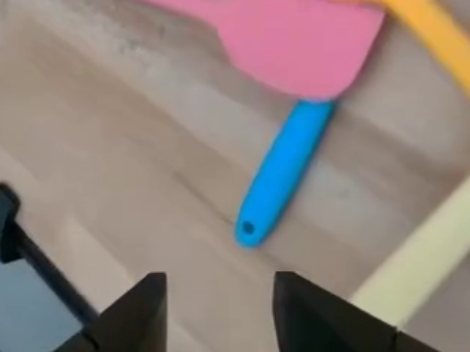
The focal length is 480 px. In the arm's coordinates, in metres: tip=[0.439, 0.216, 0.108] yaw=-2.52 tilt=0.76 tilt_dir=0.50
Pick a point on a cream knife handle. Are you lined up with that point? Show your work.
Cream knife handle: pixel (413, 272)
Where the gripper would land if it went straight down: (390, 205)
Offset right in the image: about 0.018 m
Offset up in the image: about -0.016 m
Image right, in the arm's axes = (cos(yaw), sin(yaw)) = (cos(-2.52), sin(-2.52)) = (-0.813, -0.582)
Image up, in the arm's axes = (-sin(yaw), cos(yaw)) = (0.582, -0.813)
Move = offset right * image right + offset up * image up = 0.018 * (-0.813, -0.582) + (-0.016) * (0.582, -0.813) = (-0.024, 0.003) m
Target = tip + move = (0.439, 0.216) + (-0.024, 0.003) = (0.415, 0.219) m
Length of the move = sqrt((-0.024)^2 + 0.003^2) = 0.024 m
Lined up (within 0.02 m)? 0.024 >= 0.02, so no
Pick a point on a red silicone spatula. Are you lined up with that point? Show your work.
Red silicone spatula: pixel (295, 35)
Where the gripper would land if it went straight down: (390, 205)
Offset right in the image: about -0.041 m
Offset up in the image: about 0.063 m
Image right, in the arm's axes = (cos(yaw), sin(yaw)) = (cos(-2.52), sin(-2.52)) = (-0.813, -0.582)
Image up, in the arm's axes = (-sin(yaw), cos(yaw)) = (0.582, -0.813)
Move = offset right * image right + offset up * image up = -0.041 * (-0.813, -0.582) + 0.063 * (0.582, -0.813) = (0.070, -0.027) m
Target = tip + move = (0.439, 0.216) + (0.070, -0.027) = (0.509, 0.189) m
Length of the move = sqrt(0.070^2 + (-0.027)^2) = 0.075 m
Lined up (within 0.02 m)? 0.075 >= 0.02, so no
